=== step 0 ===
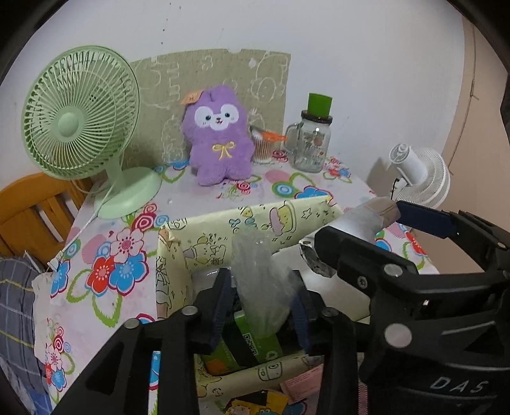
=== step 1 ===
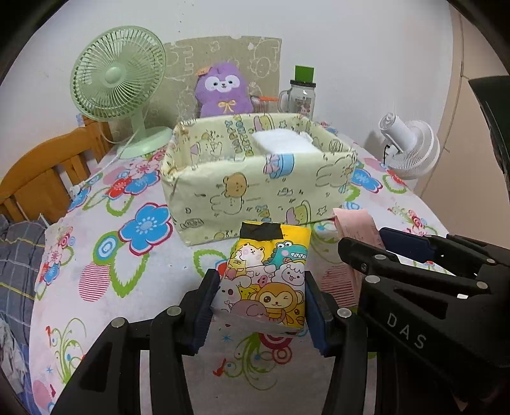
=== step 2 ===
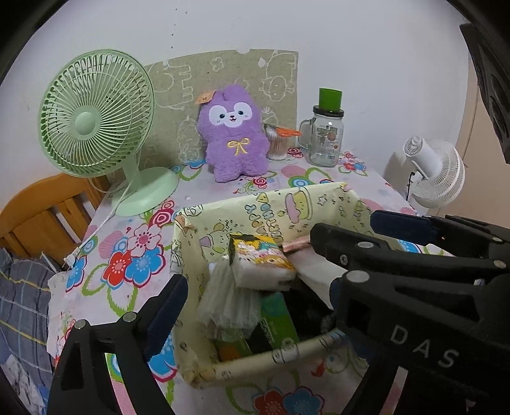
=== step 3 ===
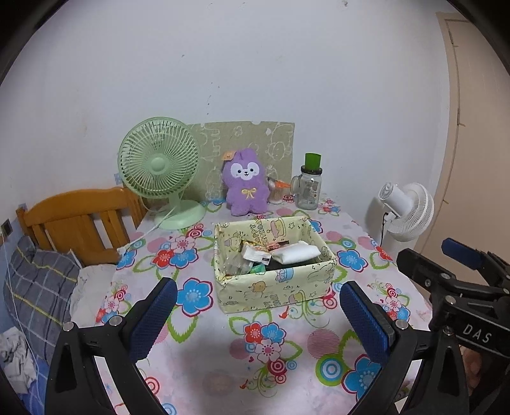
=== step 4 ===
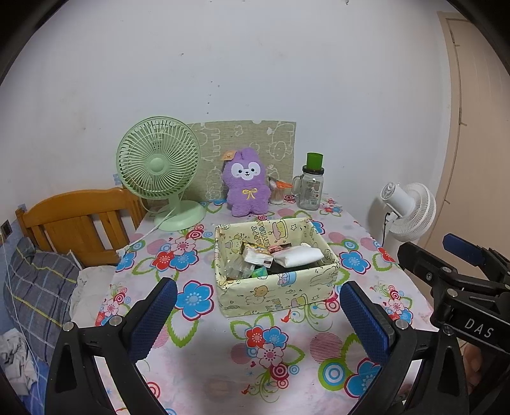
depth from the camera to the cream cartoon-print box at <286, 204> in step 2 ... 0.212 m
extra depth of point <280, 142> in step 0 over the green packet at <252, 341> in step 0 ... 0.337 m
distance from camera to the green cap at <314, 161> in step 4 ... 0.572 m
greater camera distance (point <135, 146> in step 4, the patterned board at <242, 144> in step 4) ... the patterned board at <242, 144> in step 4
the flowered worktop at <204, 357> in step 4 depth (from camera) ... 0.244 m
